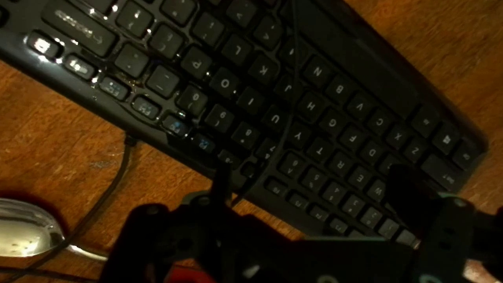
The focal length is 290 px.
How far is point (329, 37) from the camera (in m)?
0.172
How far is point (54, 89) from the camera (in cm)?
15.5
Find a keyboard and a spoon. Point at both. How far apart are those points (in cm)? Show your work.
Keyboard: pixel (346, 157), depth ≈ 19.4 cm
Spoon: pixel (27, 227), depth ≈ 18.0 cm
Offset in the image plane ≈ 20.8 cm
Depth offset = 19.4 - 18.0 = 1.4 cm
Total distance = √(offset in the image plane² + depth offset²) = √(20.8² + 1.4²) = 20.8 cm
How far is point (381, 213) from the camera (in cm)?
21.2
